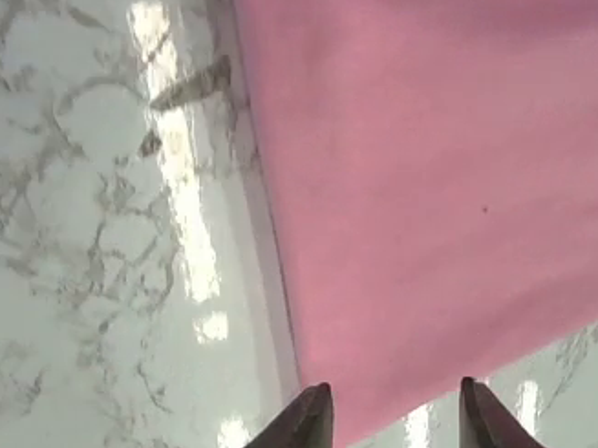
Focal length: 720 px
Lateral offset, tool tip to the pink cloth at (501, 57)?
right 3.7 centimeters
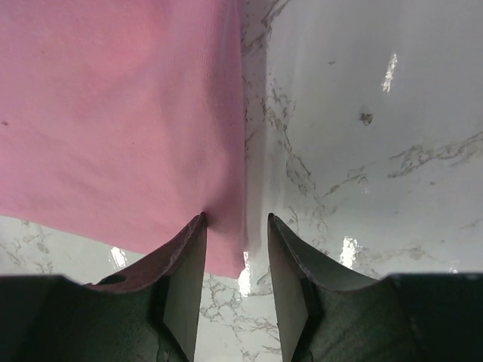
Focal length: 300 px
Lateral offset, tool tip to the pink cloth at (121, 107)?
left 5.7 centimeters
